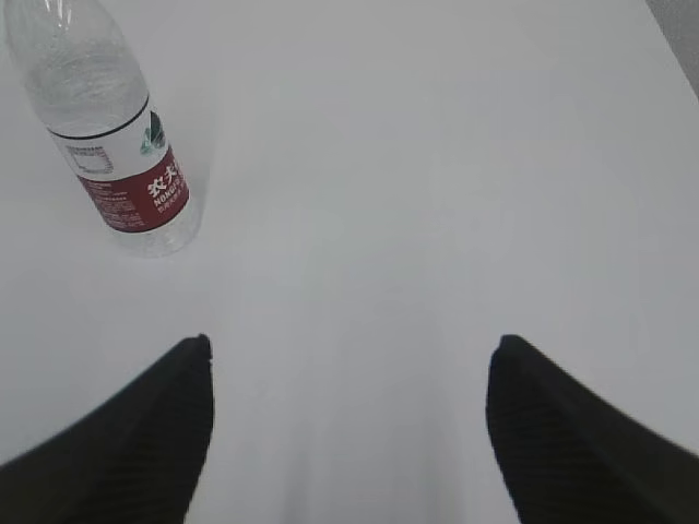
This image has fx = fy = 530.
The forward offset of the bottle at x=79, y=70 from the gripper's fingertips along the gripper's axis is 7.8 inches.
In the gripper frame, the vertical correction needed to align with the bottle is 1.5 inches up.
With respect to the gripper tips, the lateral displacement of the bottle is 5.3 inches to the left.
